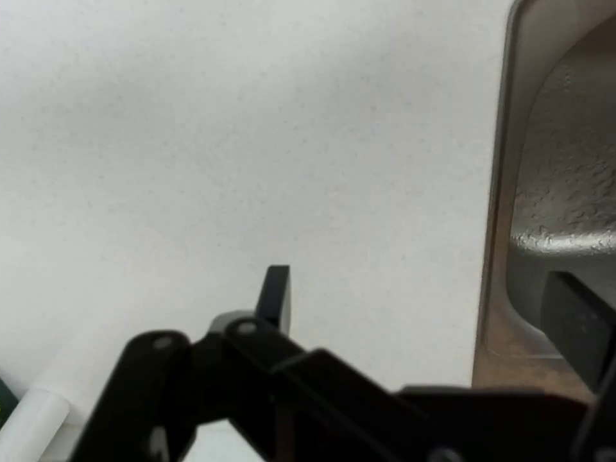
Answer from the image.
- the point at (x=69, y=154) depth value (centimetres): 44.5
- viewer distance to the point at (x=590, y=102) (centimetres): 54.5
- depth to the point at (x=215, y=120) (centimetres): 40.3
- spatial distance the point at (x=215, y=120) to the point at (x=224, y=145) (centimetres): 2.3
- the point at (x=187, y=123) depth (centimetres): 40.9
